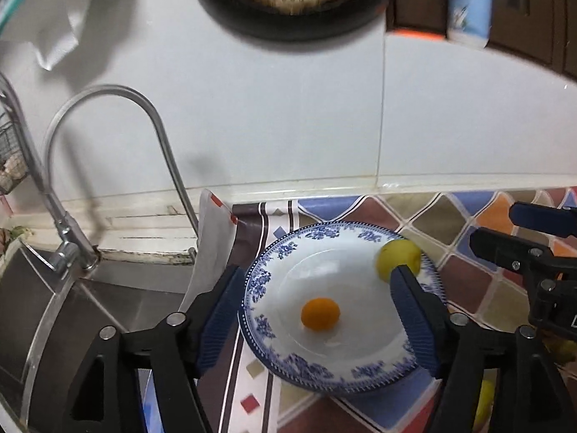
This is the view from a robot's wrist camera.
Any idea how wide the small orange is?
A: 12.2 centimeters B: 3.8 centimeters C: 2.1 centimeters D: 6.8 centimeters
B
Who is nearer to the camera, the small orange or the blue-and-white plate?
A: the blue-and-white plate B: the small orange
B
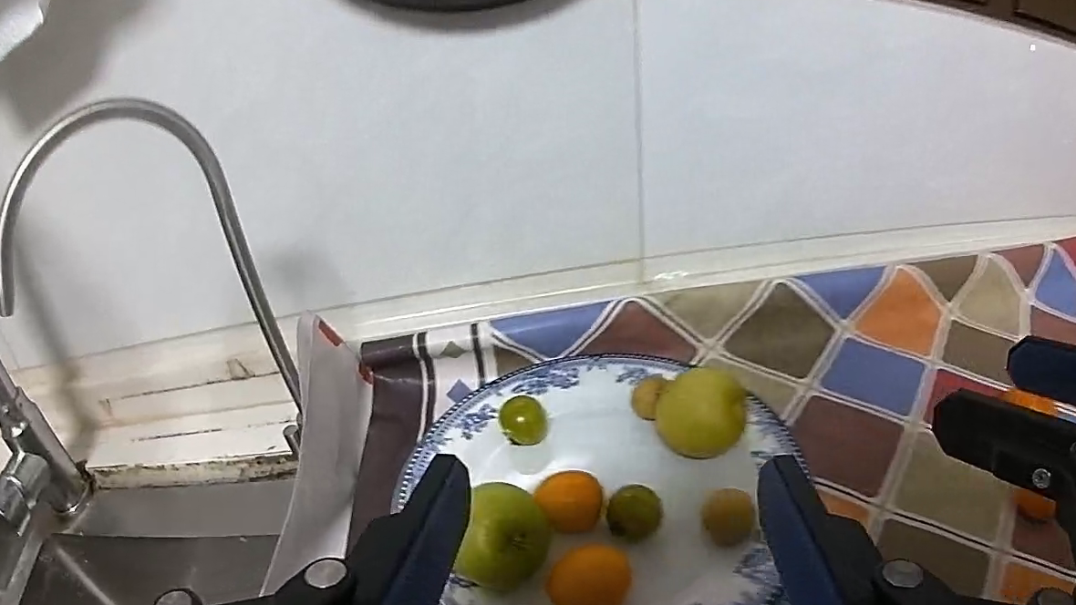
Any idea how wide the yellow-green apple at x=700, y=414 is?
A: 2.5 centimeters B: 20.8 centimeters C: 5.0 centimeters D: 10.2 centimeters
C
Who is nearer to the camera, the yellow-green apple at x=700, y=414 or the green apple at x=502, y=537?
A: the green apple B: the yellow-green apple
A
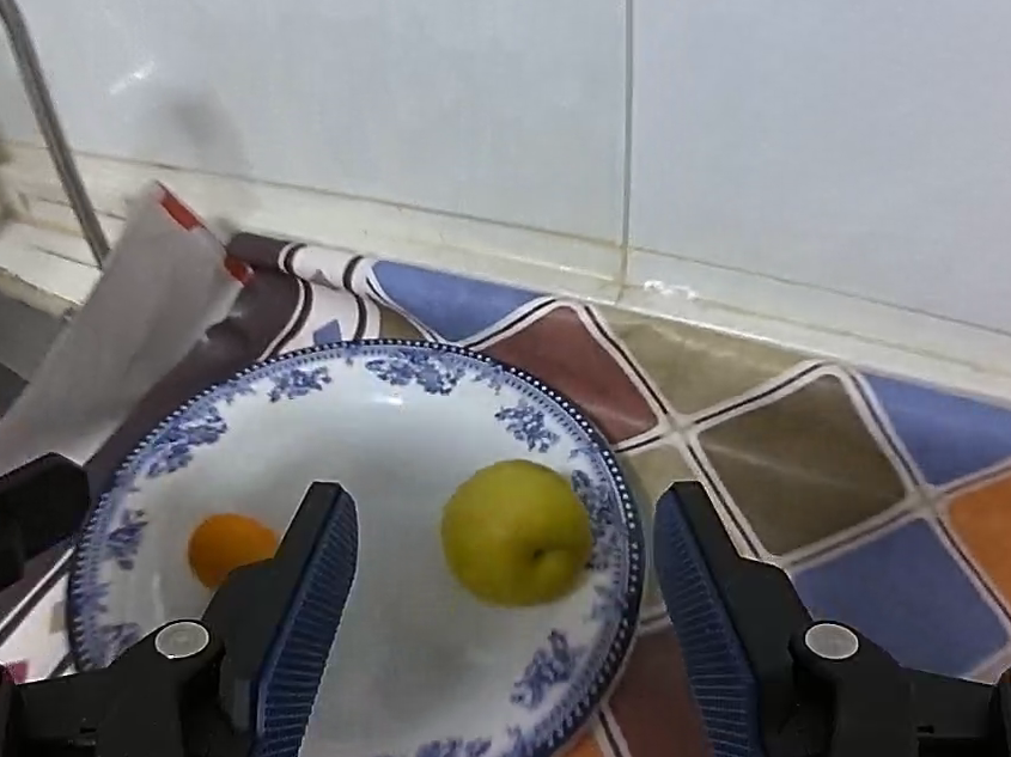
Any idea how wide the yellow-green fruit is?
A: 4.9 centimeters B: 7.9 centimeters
A
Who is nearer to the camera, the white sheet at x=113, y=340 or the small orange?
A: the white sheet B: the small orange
B
